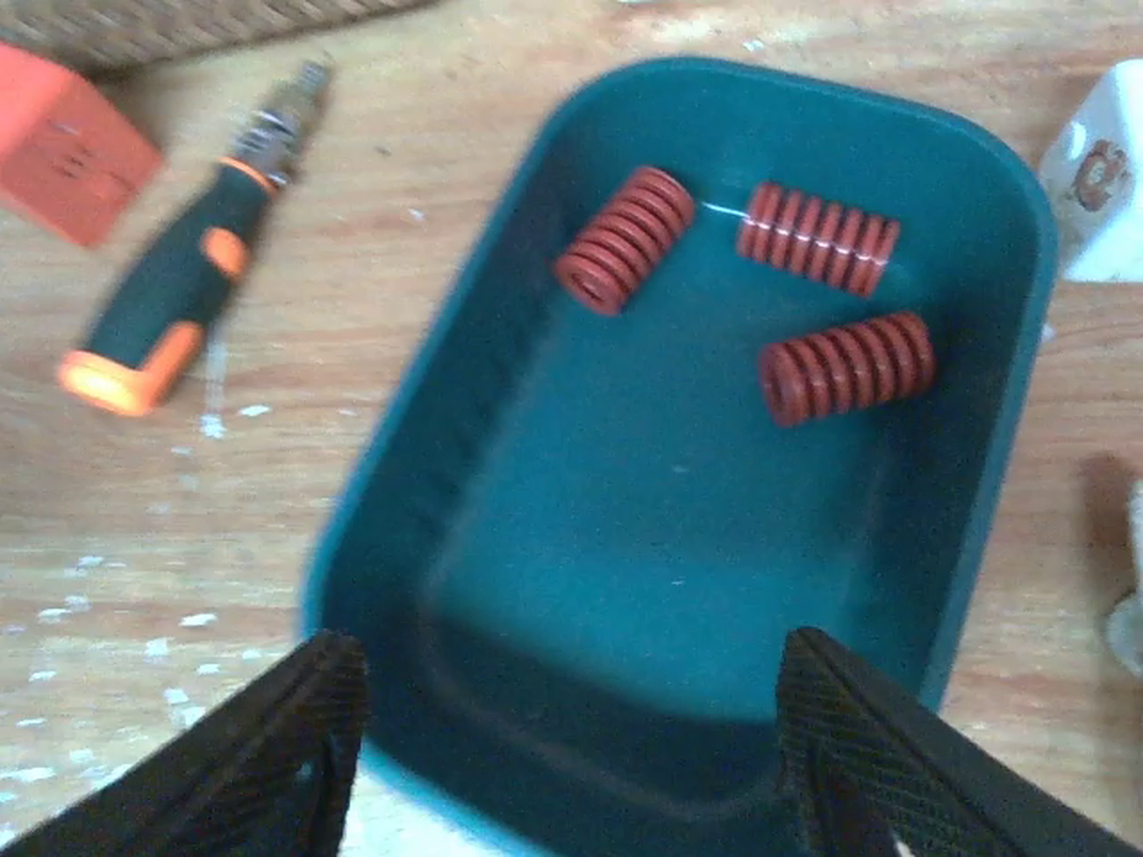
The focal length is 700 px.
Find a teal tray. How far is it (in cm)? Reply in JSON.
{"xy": [581, 540], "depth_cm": 24.8}
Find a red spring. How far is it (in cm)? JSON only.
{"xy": [617, 250], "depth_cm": 25.9}
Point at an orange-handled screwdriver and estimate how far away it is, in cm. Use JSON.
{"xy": [152, 325], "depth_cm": 27.1}
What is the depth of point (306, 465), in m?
0.28
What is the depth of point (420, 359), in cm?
21.1
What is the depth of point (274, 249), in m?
0.32
